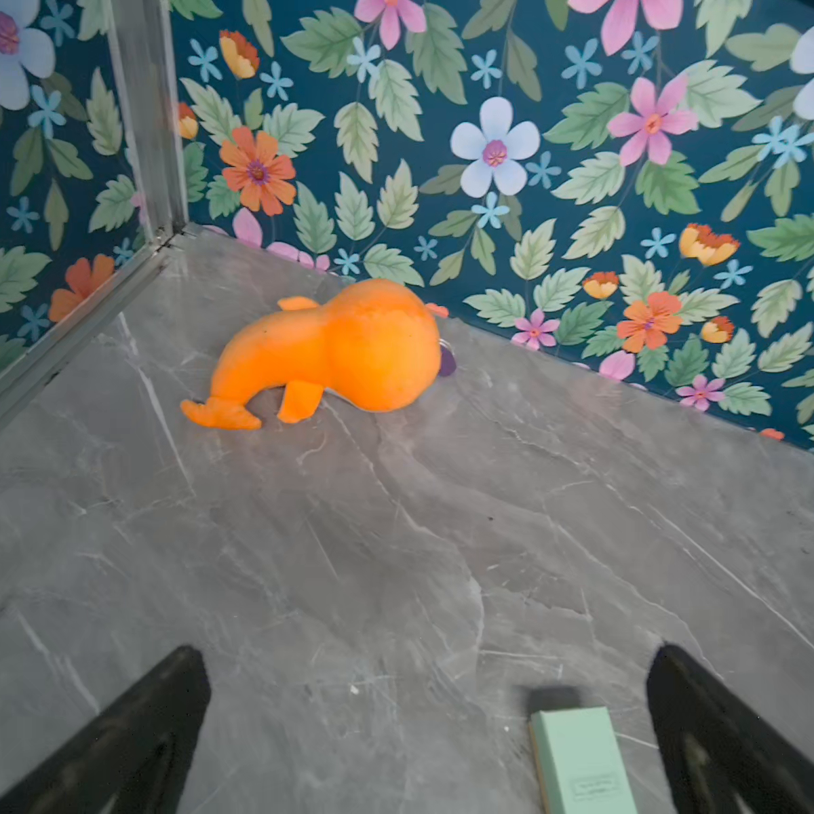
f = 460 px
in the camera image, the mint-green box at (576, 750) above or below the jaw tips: Below.
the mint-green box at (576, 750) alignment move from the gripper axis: 4in right, 9in down.
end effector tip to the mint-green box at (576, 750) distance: 10in.
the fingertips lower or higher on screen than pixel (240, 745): Higher.
